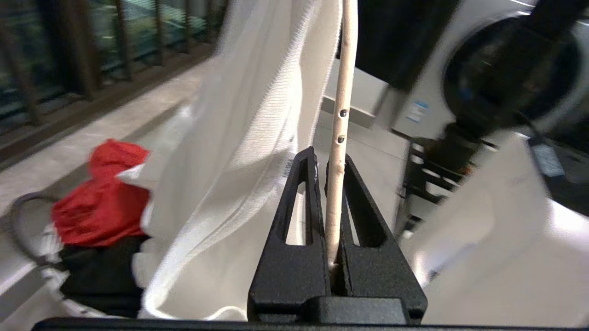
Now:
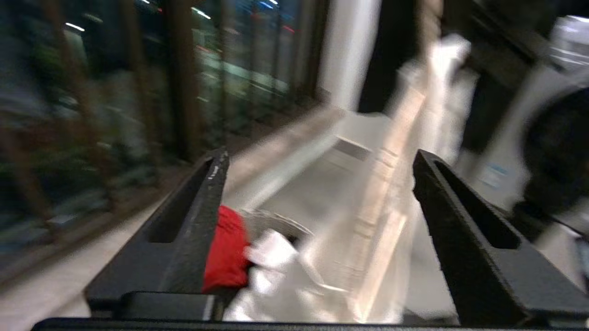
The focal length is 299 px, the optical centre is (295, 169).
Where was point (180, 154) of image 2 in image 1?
[69, 85]
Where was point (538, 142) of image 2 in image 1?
[456, 76]
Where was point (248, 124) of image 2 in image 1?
[157, 49]
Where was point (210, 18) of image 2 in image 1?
out of view
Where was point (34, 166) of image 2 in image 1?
out of view
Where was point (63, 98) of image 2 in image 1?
out of view
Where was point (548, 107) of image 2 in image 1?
[468, 40]
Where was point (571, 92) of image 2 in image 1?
[488, 25]
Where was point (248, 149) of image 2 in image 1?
[160, 80]
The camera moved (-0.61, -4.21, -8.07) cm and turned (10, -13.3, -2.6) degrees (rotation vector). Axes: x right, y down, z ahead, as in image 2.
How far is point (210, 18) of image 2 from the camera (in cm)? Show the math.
In image 1: out of view, so can't triangulate
Estimated depth ≈ 77.2 cm
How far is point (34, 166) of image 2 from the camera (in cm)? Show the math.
In image 1: out of view, so can't triangulate
Estimated depth ≈ 57.7 cm
